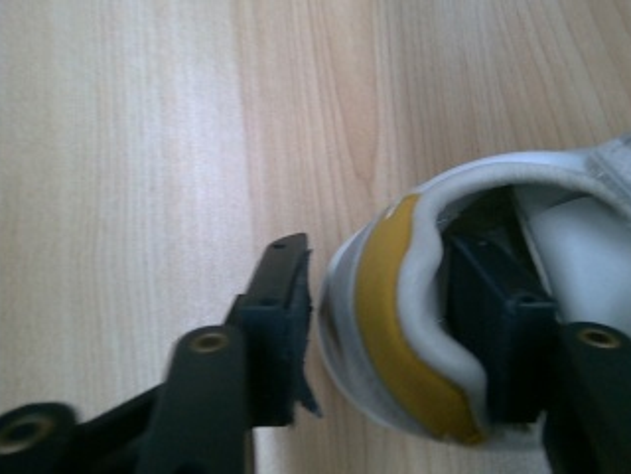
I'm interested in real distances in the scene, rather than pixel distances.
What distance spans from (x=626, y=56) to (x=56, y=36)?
20.3 cm

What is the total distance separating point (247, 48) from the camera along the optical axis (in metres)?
0.152

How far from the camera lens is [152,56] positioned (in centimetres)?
15.2

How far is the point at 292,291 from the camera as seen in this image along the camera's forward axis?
79 millimetres

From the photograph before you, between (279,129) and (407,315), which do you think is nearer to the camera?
(407,315)

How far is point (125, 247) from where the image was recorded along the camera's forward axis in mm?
141

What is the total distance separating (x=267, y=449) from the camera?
130mm

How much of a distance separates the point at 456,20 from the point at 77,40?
13.4 cm

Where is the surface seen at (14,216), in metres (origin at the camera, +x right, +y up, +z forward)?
(-0.096, 0.007, 0.144)

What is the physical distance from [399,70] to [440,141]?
30 millimetres

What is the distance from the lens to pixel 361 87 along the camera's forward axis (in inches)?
5.84

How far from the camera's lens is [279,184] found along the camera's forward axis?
14.3cm

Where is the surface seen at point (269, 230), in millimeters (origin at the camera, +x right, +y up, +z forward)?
(-15, 2, 141)

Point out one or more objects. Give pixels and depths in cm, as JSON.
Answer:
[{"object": "shoe", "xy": [598, 245], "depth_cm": 8.8}]

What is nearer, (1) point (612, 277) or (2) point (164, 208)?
(1) point (612, 277)

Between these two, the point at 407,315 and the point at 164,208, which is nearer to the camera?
the point at 407,315

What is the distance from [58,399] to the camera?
134mm

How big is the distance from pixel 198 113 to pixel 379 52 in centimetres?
6.7
